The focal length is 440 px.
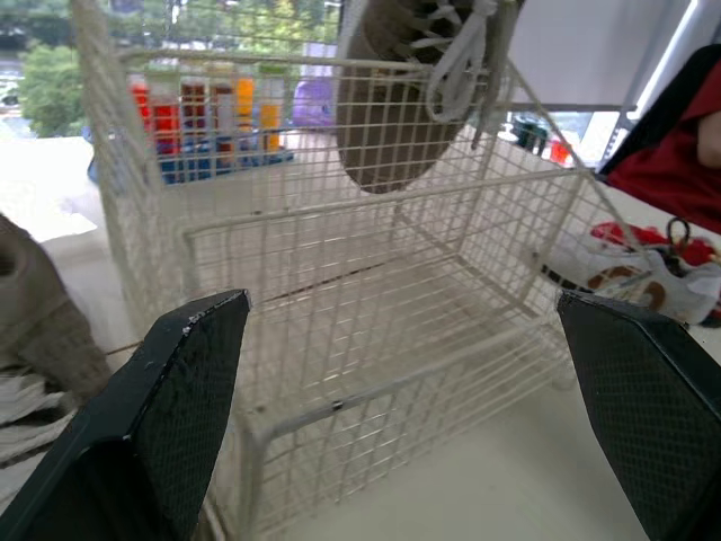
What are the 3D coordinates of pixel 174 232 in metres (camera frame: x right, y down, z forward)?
(-0.056, -0.011, 0.131)

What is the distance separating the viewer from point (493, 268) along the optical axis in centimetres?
37.1

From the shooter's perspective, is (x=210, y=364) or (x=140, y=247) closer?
(x=210, y=364)

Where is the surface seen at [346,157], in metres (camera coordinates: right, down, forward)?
(-0.013, -0.077, 0.309)

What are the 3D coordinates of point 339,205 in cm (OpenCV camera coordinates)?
(-1.0, -2.6, 18.2)

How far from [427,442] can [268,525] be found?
92 millimetres

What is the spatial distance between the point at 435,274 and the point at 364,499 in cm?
20.7

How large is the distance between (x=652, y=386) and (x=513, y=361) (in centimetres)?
23.2

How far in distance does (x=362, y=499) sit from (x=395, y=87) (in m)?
0.233

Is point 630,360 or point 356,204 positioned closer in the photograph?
point 630,360

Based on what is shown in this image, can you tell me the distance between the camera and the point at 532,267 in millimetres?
324

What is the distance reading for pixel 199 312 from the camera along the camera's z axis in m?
0.077

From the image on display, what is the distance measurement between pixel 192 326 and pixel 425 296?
11.63 inches

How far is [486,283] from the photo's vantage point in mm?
367

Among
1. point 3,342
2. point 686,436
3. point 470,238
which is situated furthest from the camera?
point 470,238

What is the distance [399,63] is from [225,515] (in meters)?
0.242

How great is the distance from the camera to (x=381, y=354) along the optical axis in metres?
0.295

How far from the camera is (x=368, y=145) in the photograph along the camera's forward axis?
11.84 inches

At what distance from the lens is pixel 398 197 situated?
0.627 ft

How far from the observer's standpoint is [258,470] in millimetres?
133

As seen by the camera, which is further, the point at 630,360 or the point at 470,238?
the point at 470,238

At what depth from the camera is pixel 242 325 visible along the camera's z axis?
9.6 centimetres

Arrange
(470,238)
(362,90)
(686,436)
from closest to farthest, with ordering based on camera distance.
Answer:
(686,436) < (362,90) < (470,238)
